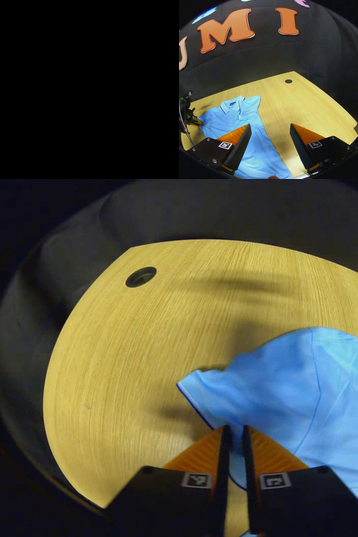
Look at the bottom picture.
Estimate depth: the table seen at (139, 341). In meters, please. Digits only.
0.19
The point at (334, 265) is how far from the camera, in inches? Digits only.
6
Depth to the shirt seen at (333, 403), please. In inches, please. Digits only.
4
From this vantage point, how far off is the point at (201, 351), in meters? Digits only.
0.16
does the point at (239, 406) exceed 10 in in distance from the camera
no
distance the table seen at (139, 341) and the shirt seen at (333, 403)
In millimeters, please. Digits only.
226
